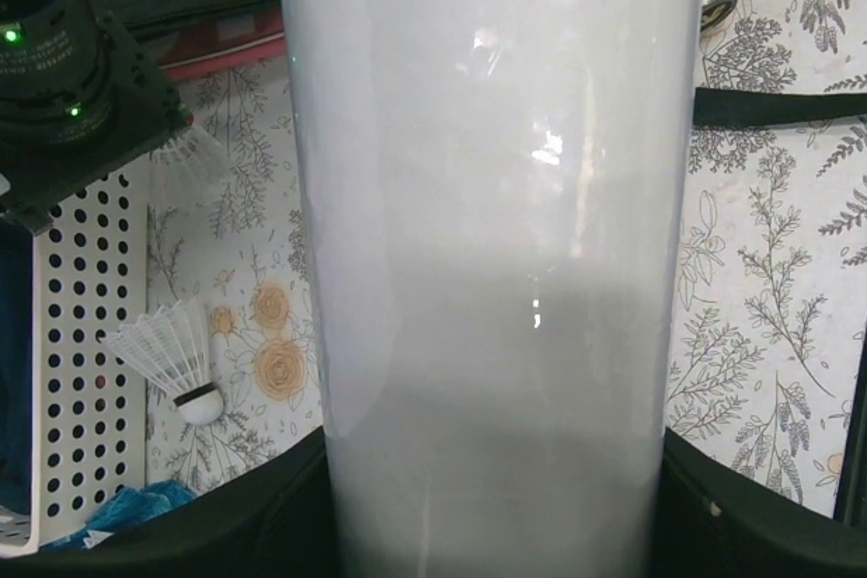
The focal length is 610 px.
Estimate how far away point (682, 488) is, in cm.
10.1
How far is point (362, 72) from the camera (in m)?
0.074
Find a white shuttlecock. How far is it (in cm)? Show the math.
Pixel: (162, 343)
Edges: (148, 314), (196, 423)
Span in the image = √((196 − 148)² + (423 − 314)²) = 119 px
Physical span ≈ 7.5 cm
Depth = focal length × physical span / span in the image = 610 × 7.5 / 119 = 38.4 cm
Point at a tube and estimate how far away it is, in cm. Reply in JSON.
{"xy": [491, 112], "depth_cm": 7.3}
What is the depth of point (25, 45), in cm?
19.7
